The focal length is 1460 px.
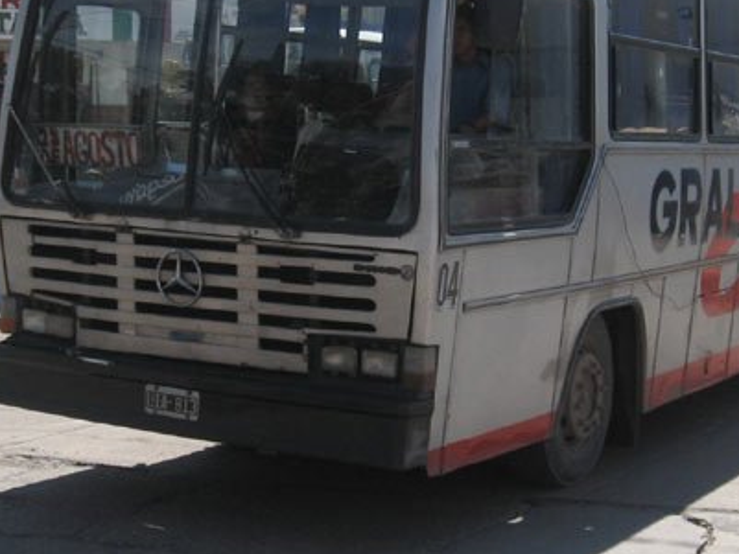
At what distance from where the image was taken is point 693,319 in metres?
9.37

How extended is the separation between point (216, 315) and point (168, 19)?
58.9 inches

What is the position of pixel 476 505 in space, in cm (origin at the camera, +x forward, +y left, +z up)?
(787, -58, -124)

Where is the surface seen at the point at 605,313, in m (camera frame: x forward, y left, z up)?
(8.37, -1.36, -0.21)

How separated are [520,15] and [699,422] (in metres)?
4.92

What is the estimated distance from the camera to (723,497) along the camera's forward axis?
27.0ft

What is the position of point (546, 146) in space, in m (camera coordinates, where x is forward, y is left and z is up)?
(7.50, -0.92, 0.68)

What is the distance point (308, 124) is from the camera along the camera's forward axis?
22.0ft

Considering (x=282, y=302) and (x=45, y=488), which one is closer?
(x=282, y=302)

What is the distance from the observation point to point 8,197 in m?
7.58

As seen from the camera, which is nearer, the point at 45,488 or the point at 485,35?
the point at 485,35

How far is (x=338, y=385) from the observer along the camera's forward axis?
6621 millimetres

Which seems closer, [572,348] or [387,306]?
[387,306]

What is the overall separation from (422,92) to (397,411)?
4.68ft

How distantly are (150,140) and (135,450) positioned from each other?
2599mm

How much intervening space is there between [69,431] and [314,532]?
299 cm

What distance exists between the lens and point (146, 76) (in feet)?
23.7

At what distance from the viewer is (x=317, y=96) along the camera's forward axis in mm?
6731

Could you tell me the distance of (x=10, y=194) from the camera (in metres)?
7.59

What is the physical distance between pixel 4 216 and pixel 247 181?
4.99 ft

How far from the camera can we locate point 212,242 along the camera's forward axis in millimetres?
6867
